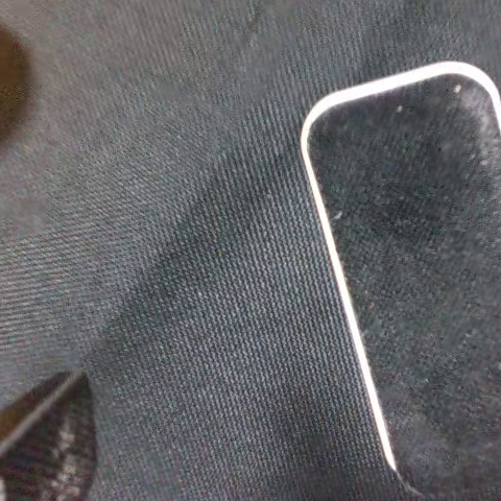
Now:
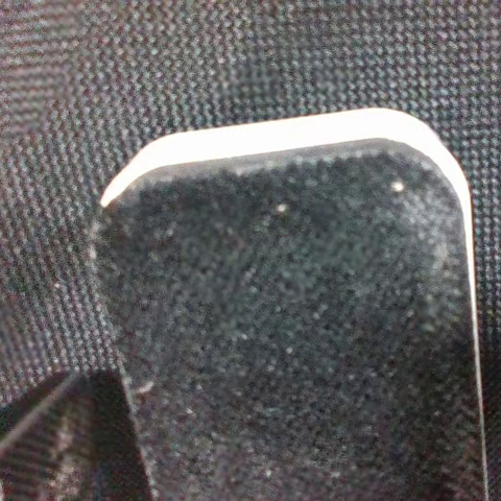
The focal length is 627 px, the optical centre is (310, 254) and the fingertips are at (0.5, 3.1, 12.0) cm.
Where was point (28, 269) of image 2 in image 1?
[253, 187]
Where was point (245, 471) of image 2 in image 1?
[394, 259]
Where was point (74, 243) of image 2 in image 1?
[277, 169]
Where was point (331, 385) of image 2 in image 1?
[435, 203]
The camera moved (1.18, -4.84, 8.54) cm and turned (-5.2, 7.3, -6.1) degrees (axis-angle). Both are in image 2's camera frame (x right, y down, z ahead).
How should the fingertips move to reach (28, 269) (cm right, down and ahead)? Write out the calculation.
Same point in image 1: (253, 187)
Lens distortion: small
Without the rotation = (253, 187) rotated by (5.2, -7.3, 6.1) degrees = (181, 117)
Shift in x = 181 − 28 = 153 px
Pixels from centre = 181 − 310 = -129 px
Depth = (focal length × move right − pixels from centre × move ahead) ÷ shift = (627 × 1.18 − (-129) × 8.54) ÷ 153 = (739.86 − (-1101.66)) ÷ 153 = 1841.52 ÷ 153 = 12.0 cm
Right of the camera = (x − centre x) × depth ÷ focal length = (28 − 310) × 12.0 ÷ 627 = -5.4 cm
Down from the camera = (y − centre y) × depth ÷ focal length = (269 − 254) × 12.0 ÷ 627 = 0.3 cm
Offset = (right, down, depth) − fingertips = (-5.4, 0.3, 12.0) − (0.5, 3.1, 12.0) = (-5.9, -2.8, 0.0) cm
Between the fingers? no
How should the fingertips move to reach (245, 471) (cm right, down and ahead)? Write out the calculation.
Same point in image 1: (394, 259)
Lens distortion: small
Without the rotation = (394, 259) rotated by (5.2, -7.3, 6.1) degrees = (316, 207)
Shift in y = 207 − 471 = -264 px
Pixels from centre = 207 − 254 = -47 px
Depth = (focal length × move down − pixels from centre × move ahead) ÷ shift = (627 × (-4.84) − (-47) × 8.54) ÷ (-264) = (-3034.68 − (-401.38)) ÷ (-264) = -2633.3 ÷ (-264) = 10.0 cm
Right of the camera = (x − centre x) × depth ÷ focal length = (245 − 310) × 10.0 ÷ 627 = -1.0 cm
Down from the camera = (y − centre y) × depth ÷ focal length = (471 − 254) × 10.0 ÷ 627 = 3.5 cm
Offset = (right, down, depth) − fingertips = (-1.0, 3.5, 10.0) − (0.5, 3.1, 12.0) = (-1.5, 0.4, -2.0) cm
Between the fingers? yes
